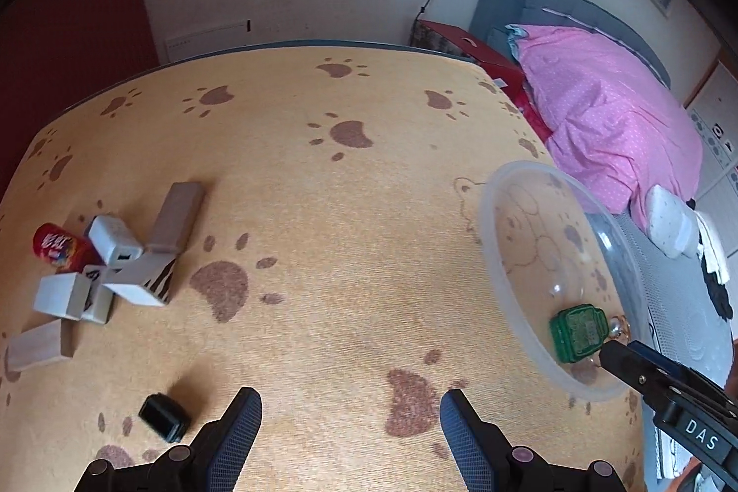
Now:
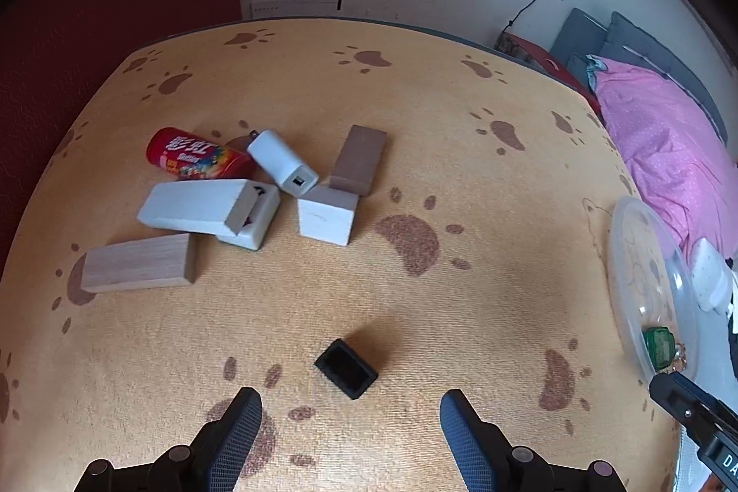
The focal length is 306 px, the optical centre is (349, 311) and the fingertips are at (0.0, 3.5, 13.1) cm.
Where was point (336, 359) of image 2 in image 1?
[148, 412]
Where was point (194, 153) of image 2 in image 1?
[56, 249]
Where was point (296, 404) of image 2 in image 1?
[146, 448]
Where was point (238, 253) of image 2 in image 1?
[95, 327]
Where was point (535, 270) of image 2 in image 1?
[370, 282]
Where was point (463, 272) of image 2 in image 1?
[274, 307]
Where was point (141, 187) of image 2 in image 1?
[37, 278]
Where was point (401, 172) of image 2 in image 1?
[217, 217]
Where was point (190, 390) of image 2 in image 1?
[82, 441]
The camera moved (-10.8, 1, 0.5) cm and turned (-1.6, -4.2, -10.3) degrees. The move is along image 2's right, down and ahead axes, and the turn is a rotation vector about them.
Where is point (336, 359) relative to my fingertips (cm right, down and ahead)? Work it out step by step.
Same point in image 1: (148, 412)
Lens distortion: too large to triangulate
Estimated depth ≈ 15.0 cm
Right of the camera = (x − centre x) × depth ÷ focal length = (336 − 349) × 15.0 ÷ 306 = -0.6 cm
Down from the camera = (y − centre y) × depth ÷ focal length = (359 − 311) × 15.0 ÷ 306 = 2.4 cm
From the fingertips = (right, down, depth) − fingertips = (-0.6, 2.4, 15.0) − (0.0, 3.5, 13.1) = (-0.6, -1.1, 1.9) cm
Is that point where the fingertips would close? no
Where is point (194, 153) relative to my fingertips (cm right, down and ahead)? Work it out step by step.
Same point in image 1: (56, 249)
Lens distortion: too large to triangulate
Estimated depth ≈ 16.4 cm
Right of the camera ≈ -10.3 cm
Down from the camera ≈ -10.5 cm
From the fingertips = (right, down, depth) − fingertips = (-10.3, -10.5, 16.4) − (0.0, 3.5, 13.1) = (-10.3, -14.0, 3.3) cm
Is that point where the fingertips would close? no
